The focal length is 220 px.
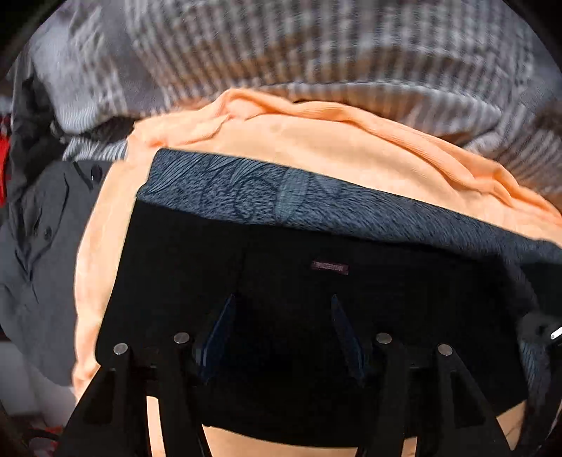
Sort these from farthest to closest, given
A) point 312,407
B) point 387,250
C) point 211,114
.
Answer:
1. point 211,114
2. point 387,250
3. point 312,407

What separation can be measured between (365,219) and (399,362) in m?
0.10

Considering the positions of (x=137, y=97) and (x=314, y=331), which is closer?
(x=314, y=331)

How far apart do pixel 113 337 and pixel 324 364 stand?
0.522ft

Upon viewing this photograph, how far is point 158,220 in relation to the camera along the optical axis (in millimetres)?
153

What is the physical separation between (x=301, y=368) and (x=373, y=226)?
10.2 centimetres

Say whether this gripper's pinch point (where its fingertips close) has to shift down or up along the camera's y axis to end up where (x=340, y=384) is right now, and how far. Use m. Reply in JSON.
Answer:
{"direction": "down", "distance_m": 0.054}

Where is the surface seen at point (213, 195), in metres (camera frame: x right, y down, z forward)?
(-0.050, -0.033, 0.152)

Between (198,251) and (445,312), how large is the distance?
0.18 meters

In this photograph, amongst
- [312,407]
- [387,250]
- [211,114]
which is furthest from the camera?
[211,114]

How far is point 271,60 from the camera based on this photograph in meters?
0.13

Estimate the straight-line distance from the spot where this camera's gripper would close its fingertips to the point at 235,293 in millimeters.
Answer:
28

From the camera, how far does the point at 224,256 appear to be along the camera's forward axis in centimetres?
14.0

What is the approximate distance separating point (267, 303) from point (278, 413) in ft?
0.24

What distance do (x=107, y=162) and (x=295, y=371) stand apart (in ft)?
0.99

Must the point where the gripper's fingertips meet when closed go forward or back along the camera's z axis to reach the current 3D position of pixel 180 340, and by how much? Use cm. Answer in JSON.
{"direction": "back", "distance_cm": 5.9}

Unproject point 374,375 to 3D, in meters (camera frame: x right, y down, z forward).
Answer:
(0.034, 0.049, 0.062)

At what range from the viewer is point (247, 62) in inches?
5.29

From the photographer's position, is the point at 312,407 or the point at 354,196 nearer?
the point at 312,407

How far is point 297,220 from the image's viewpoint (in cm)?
14.2

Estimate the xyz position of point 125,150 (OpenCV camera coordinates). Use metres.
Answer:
(-0.186, -0.107, 0.193)

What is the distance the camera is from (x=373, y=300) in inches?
4.90

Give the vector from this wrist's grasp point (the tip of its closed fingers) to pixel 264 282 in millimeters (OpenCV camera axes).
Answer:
(-10, -8, 3)

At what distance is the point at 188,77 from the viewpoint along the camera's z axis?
0.495 ft

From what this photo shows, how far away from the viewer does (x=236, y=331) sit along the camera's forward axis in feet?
0.41

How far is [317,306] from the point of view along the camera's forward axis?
4.96 inches

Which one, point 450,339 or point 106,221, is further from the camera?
point 106,221
